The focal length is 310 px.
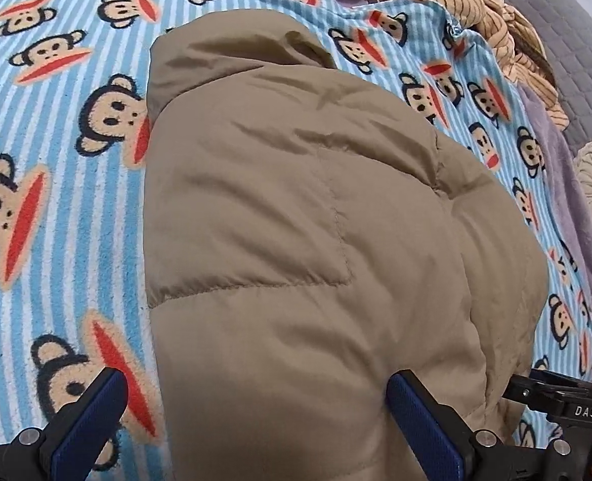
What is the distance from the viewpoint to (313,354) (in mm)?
97

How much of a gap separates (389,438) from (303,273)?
0.246ft

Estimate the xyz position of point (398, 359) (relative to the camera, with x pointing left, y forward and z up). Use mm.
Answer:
(-41, 110, -45)

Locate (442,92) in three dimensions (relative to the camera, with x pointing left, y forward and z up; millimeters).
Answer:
(-219, 385, 221)

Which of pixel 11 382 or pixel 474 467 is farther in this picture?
pixel 11 382

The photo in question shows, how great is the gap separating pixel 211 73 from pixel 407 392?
6.50 inches

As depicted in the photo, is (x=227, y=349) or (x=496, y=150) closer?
(x=227, y=349)

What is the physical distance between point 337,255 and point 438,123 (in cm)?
33.4

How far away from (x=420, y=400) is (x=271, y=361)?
0.051 metres

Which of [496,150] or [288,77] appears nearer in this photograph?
[288,77]

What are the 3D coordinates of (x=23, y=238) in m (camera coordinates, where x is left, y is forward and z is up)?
(0.166, 0.138, 0.008)

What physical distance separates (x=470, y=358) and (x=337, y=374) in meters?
0.078

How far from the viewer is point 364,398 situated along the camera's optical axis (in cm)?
9.9

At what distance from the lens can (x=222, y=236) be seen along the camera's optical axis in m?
0.107

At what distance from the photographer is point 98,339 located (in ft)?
0.472

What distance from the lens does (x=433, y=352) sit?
11.8 cm

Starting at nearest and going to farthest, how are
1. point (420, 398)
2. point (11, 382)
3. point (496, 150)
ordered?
point (420, 398), point (11, 382), point (496, 150)

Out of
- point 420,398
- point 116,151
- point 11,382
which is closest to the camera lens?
point 420,398

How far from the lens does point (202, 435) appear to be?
91mm

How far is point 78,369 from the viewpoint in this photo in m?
0.133

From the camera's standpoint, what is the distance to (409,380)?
98mm

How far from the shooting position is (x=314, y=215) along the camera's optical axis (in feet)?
0.371

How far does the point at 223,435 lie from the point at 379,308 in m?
0.071
